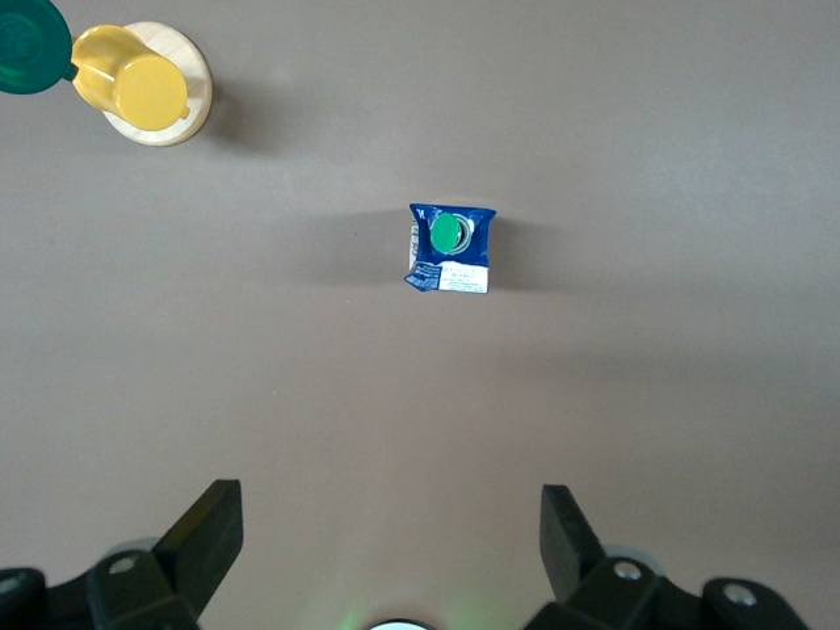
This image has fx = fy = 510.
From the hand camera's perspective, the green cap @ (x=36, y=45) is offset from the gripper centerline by 221 millimetres up.
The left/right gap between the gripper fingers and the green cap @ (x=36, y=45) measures 233 millimetres to the left.
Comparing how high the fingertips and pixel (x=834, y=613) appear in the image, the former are higher.
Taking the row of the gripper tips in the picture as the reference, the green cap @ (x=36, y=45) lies above it.
